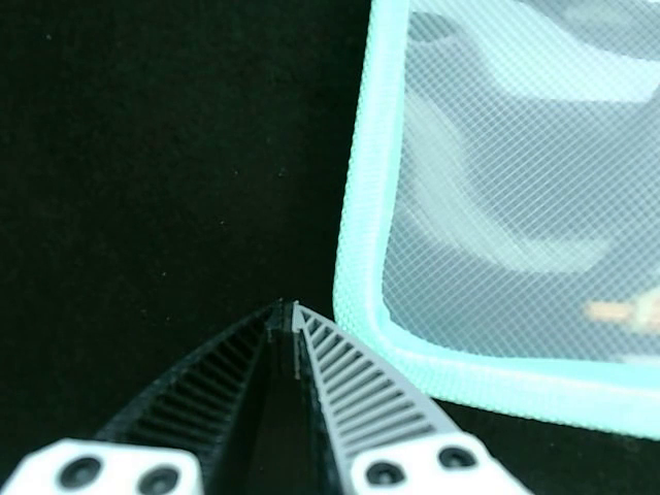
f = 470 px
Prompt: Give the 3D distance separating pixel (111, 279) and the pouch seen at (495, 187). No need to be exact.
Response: 14 cm

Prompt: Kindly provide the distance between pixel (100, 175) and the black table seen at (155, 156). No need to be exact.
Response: 2 cm

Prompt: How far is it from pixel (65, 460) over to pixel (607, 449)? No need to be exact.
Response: 16 cm

